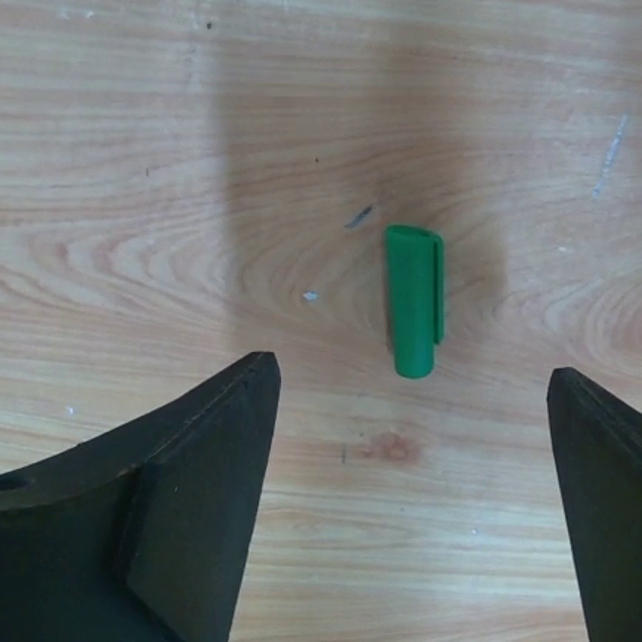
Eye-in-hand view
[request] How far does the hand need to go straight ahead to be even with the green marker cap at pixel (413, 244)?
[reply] About 3.0 centimeters.
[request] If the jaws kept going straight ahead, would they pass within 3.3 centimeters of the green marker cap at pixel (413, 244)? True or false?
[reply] True.
